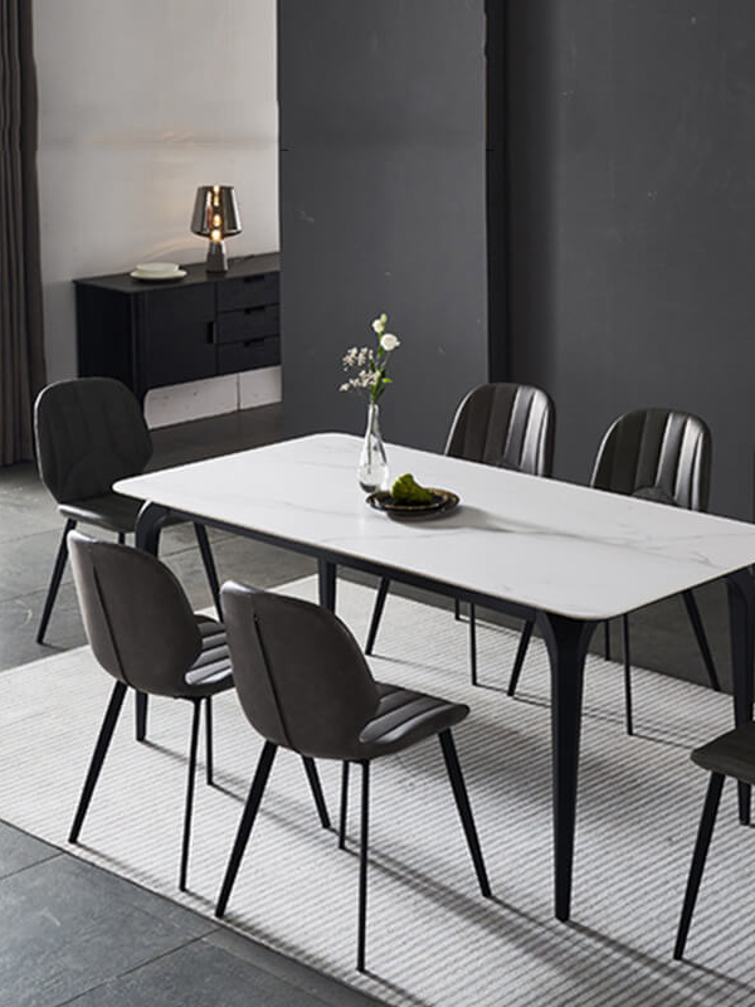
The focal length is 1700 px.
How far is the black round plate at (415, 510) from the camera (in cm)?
420.3
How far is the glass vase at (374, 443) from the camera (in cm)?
439.1
